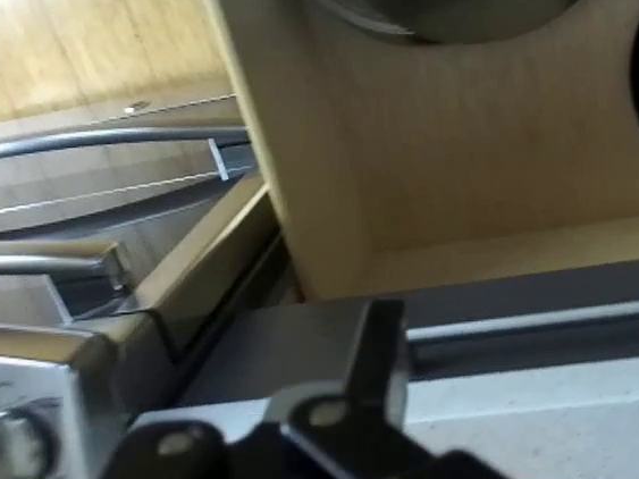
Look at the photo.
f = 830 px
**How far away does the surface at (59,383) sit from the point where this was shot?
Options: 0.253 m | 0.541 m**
0.541 m

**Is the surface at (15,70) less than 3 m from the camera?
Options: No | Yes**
Yes

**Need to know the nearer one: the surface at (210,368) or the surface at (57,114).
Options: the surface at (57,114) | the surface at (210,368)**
the surface at (210,368)

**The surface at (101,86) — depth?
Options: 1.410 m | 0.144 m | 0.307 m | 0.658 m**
1.410 m

